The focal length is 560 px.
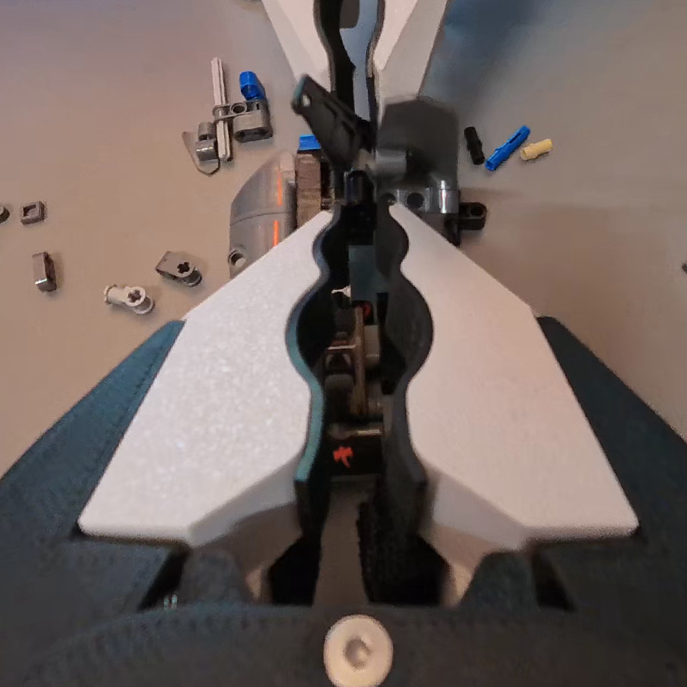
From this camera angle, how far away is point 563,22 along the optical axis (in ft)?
0.772

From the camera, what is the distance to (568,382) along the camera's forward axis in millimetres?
82

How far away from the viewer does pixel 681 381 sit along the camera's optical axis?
0.179 metres

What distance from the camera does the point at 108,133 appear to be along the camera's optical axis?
0.231 metres

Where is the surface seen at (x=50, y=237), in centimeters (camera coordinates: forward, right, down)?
(21.5, -11.2, -4.3)

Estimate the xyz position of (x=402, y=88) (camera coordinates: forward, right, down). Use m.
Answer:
(0.141, 0.016, -0.070)

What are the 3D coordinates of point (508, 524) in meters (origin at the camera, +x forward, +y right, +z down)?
(0.066, 0.019, 0.020)

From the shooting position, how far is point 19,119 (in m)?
0.237

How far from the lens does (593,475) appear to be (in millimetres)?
71

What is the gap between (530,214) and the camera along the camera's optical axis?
8.00 inches

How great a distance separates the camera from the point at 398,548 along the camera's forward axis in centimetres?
16.3

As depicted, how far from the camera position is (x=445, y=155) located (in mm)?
136
